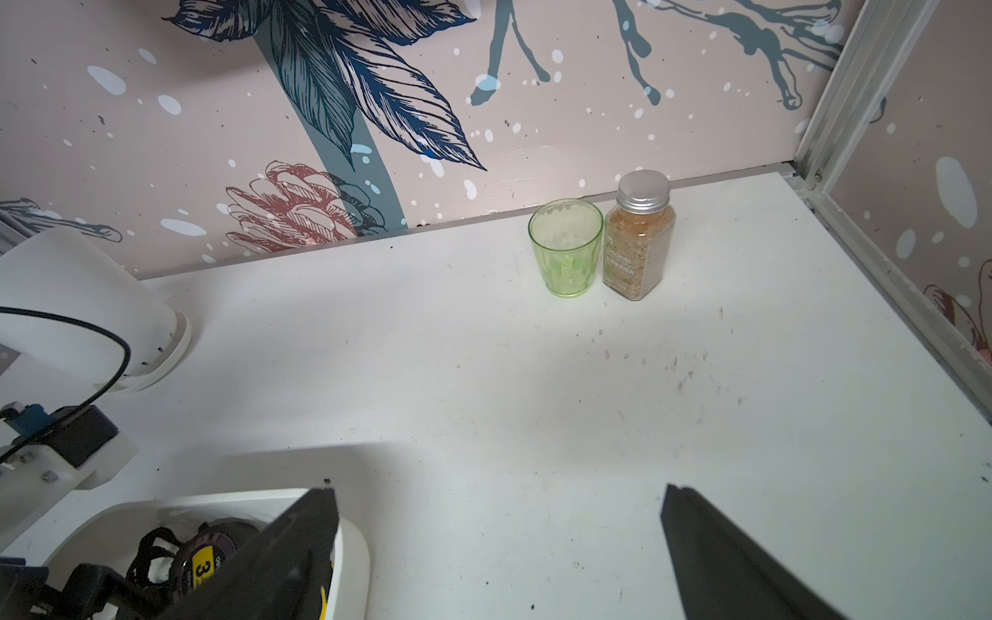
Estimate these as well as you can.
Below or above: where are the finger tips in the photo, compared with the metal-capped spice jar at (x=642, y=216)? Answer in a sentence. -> In the photo, the finger tips are below the metal-capped spice jar at (x=642, y=216).
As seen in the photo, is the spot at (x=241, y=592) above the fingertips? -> No.
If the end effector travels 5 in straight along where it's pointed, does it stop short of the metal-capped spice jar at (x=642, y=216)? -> Yes.
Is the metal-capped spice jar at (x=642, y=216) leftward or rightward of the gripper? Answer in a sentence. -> Aligning the TCP with the metal-capped spice jar at (x=642, y=216) requires a shift to the right.
